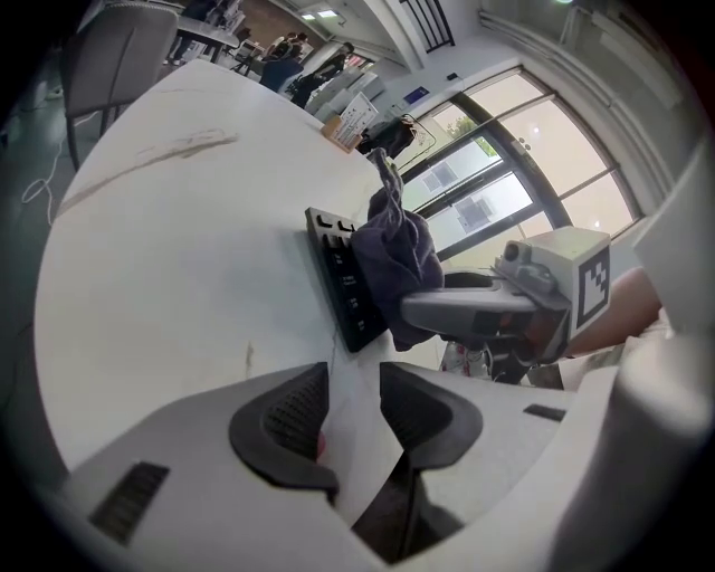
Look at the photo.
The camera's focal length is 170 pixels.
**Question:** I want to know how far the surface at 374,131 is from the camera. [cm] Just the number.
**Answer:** 241.7

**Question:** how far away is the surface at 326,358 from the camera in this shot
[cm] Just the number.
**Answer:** 11.3

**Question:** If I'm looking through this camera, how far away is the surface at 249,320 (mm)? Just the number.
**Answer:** 86

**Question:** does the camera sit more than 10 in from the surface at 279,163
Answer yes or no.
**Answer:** No.

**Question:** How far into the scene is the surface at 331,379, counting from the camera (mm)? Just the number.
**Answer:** 107

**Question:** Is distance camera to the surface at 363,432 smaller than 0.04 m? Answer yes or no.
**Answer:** No.

